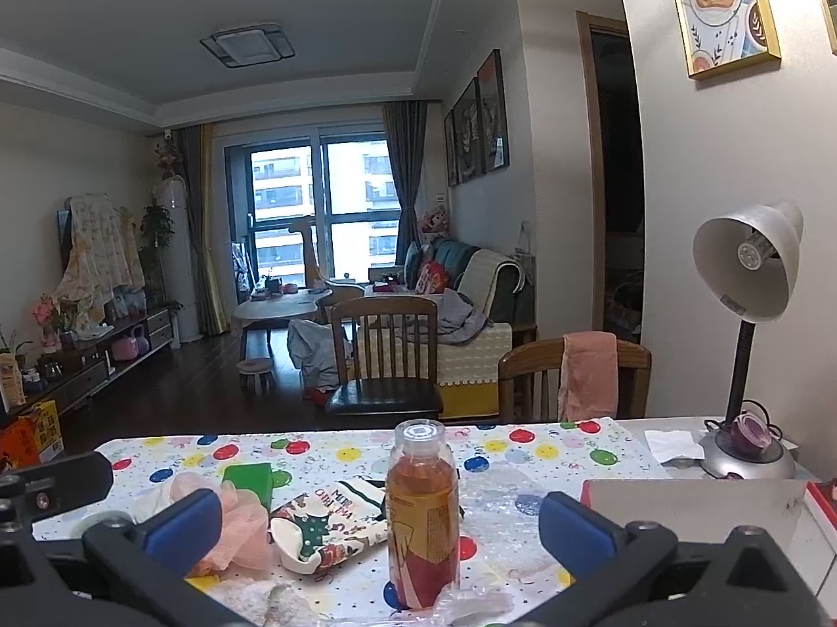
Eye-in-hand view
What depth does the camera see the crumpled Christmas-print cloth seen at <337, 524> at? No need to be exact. 56 centimetres
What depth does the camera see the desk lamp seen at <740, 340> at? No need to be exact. 59 centimetres
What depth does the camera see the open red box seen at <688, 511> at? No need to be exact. 42 centimetres
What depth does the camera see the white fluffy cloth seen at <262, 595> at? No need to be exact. 41 centimetres
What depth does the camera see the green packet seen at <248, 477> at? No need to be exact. 65 centimetres
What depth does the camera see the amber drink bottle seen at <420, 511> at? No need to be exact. 40 centimetres
